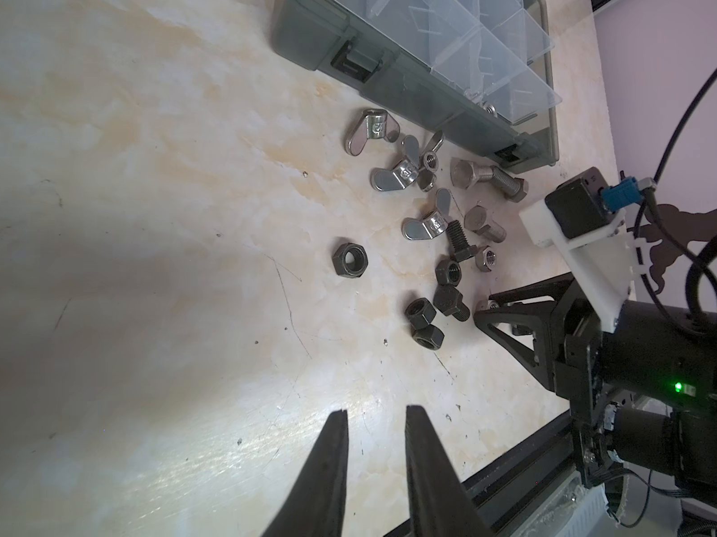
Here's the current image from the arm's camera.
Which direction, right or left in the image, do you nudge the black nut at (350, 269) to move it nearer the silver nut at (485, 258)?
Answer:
right
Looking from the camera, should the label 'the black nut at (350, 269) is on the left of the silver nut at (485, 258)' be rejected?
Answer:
no
